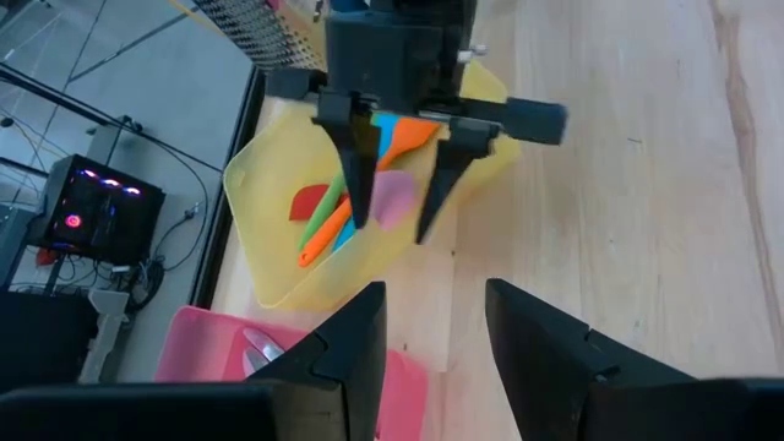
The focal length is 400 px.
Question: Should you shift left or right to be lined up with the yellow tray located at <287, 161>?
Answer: left

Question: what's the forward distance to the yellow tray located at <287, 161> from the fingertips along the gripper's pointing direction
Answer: 0.324 m

